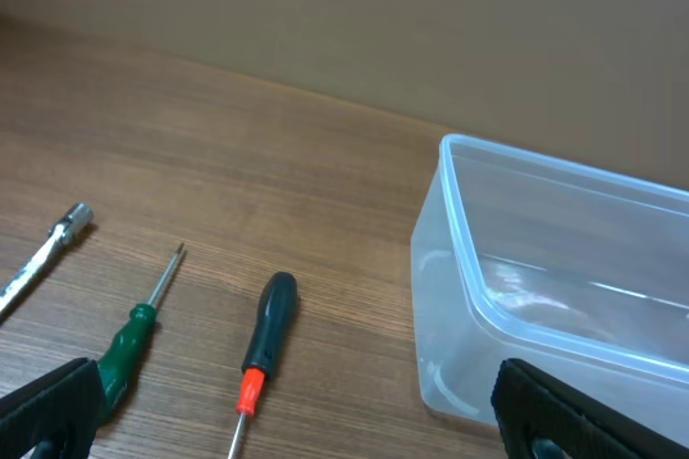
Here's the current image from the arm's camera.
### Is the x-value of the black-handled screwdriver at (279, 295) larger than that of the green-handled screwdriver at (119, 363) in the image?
Yes

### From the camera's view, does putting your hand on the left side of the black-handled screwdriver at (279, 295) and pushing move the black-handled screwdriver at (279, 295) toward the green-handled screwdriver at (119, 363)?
No

